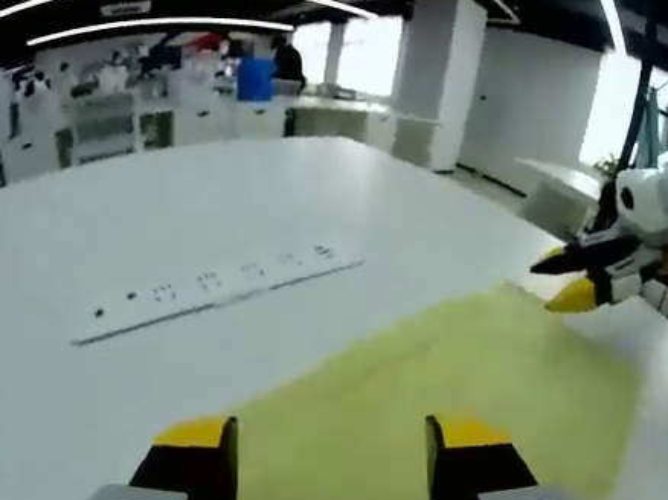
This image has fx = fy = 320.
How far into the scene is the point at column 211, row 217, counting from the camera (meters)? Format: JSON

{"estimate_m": 0.38}

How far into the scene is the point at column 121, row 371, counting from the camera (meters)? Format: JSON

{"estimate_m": 0.17}

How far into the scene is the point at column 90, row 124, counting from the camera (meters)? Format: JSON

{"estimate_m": 1.38}

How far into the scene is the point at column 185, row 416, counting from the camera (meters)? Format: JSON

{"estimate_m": 0.16}

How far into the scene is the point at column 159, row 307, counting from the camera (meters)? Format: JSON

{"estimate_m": 0.23}

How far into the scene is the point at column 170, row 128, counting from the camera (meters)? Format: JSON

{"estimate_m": 1.79}

